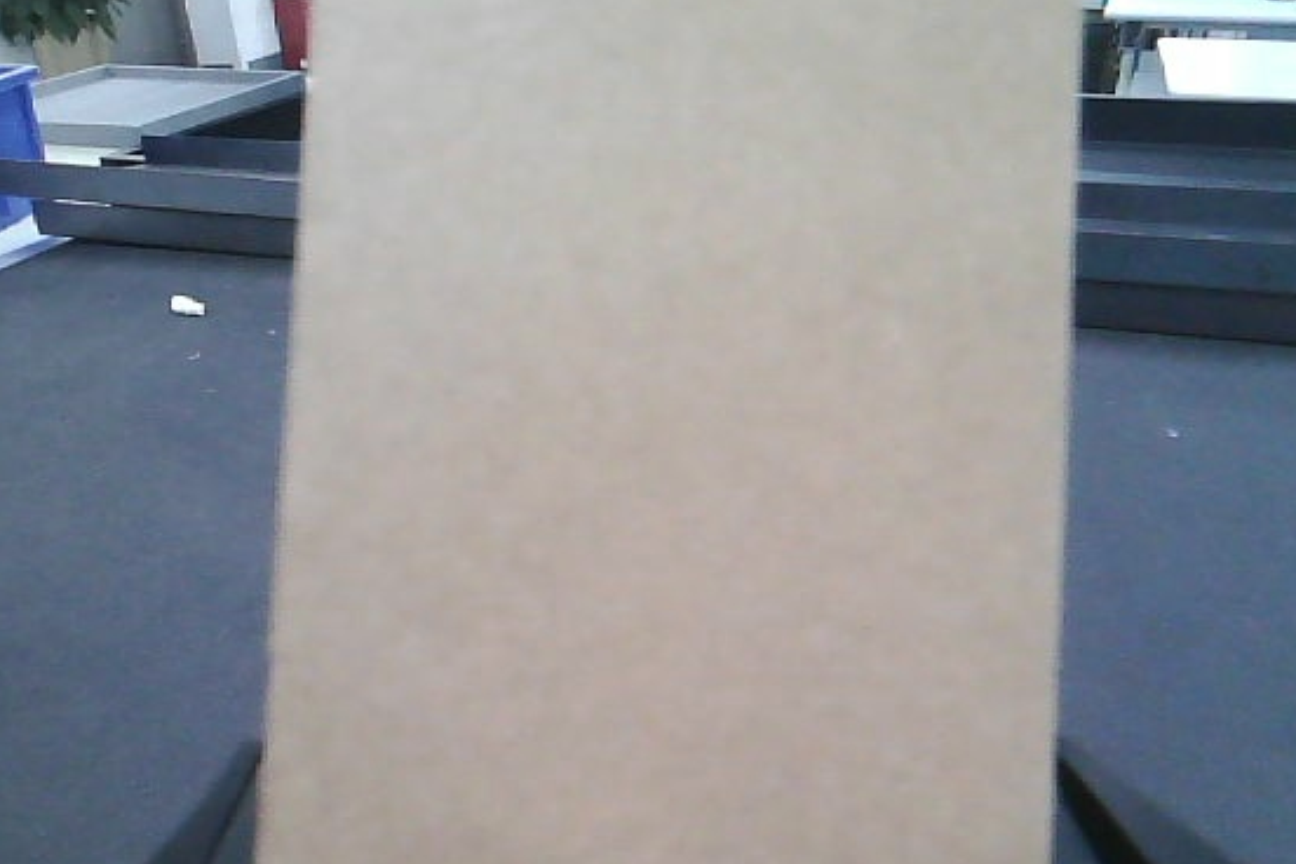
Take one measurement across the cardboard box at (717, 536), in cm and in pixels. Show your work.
Actual span ≈ 5.8 cm
Edges: (279, 519), (1063, 551)
Span in pixels = √((1063 - 279)² + (551 - 519)²) = 785 px
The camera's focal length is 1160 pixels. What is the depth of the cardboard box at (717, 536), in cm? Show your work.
Depth = focal length · actual span / span in pixels = 1160 · 5.8 / 785 = 8.6 cm
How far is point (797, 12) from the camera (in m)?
0.088
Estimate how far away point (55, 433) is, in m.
0.848
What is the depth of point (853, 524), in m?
0.085
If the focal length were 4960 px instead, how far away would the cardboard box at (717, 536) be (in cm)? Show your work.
Depth = focal length · actual span / span in pixels = 4960 · 5.8 / 785 = 36.6 cm
